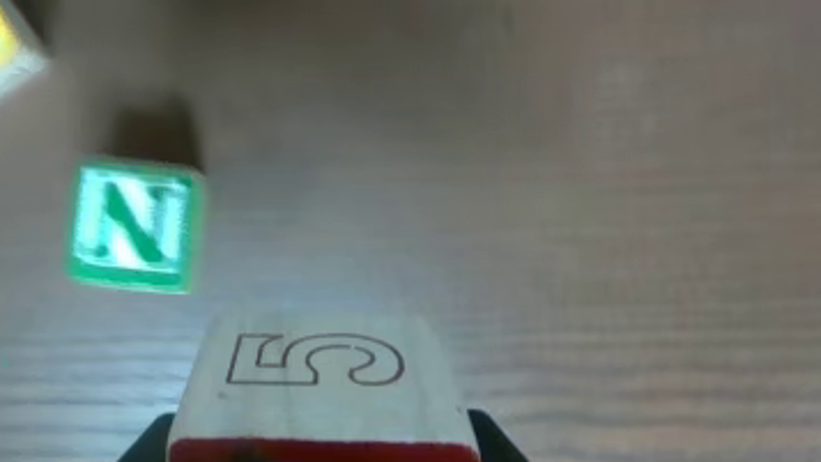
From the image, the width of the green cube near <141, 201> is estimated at 3 centimetres.
